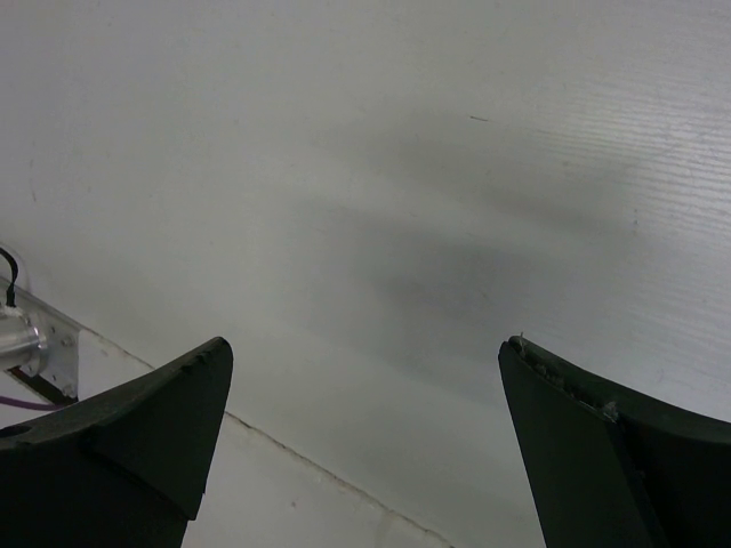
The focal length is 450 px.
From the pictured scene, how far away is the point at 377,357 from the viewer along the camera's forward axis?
300 millimetres

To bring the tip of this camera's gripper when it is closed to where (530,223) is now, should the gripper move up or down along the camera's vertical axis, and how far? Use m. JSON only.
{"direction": "up", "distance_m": 0.052}

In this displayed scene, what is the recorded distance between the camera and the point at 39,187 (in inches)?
17.61

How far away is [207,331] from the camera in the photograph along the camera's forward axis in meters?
0.37

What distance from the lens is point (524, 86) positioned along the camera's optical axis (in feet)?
0.74

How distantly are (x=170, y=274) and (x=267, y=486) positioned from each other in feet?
0.64

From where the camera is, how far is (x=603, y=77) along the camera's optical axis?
208mm

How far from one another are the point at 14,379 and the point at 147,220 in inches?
13.48

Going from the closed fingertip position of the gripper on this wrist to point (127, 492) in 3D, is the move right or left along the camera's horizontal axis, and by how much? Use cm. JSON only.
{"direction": "left", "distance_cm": 4.4}

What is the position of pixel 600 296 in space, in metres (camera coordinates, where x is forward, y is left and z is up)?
(0.229, -0.117, -0.010)

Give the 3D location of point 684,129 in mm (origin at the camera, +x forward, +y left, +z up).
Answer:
(198, -140, 66)

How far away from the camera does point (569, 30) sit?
0.691 ft

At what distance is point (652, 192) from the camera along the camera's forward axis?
0.21m

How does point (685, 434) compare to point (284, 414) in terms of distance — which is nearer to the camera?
point (685, 434)

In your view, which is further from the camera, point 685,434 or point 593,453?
point 593,453

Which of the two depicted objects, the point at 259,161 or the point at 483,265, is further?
the point at 259,161

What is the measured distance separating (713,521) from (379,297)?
0.23 m

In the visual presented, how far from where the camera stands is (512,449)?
0.27 m

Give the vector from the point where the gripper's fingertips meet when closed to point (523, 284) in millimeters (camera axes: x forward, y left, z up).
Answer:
(97, -85, 19)

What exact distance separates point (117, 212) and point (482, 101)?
1.084 ft

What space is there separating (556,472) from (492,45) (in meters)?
0.20

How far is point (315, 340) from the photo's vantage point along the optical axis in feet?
1.05

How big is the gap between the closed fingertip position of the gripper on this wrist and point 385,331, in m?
0.14

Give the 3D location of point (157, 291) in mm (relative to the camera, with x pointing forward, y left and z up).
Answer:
(394, 188, -13)

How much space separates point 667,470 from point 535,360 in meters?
0.06

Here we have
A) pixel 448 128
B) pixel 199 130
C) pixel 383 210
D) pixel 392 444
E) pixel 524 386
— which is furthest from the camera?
pixel 199 130

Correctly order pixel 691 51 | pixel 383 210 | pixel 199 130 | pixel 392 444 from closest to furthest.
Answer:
pixel 691 51
pixel 383 210
pixel 392 444
pixel 199 130
